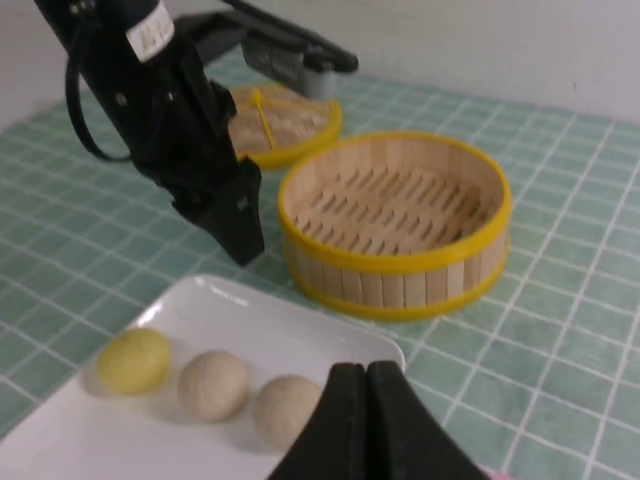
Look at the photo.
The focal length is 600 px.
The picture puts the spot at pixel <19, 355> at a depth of 496 millimetres.
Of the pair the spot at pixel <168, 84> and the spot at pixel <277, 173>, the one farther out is the spot at pixel <277, 173>.
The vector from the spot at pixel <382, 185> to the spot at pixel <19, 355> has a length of 351 millimetres.
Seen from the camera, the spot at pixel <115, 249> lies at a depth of 601 millimetres.
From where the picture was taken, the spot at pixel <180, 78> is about 329 millimetres away.
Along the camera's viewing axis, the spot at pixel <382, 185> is 587 millimetres out.
